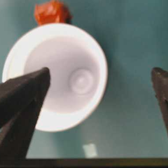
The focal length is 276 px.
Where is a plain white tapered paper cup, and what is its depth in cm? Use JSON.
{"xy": [59, 74], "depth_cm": 26.6}
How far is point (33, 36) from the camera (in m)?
0.211
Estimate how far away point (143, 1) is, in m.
0.282
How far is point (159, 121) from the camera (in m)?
0.305
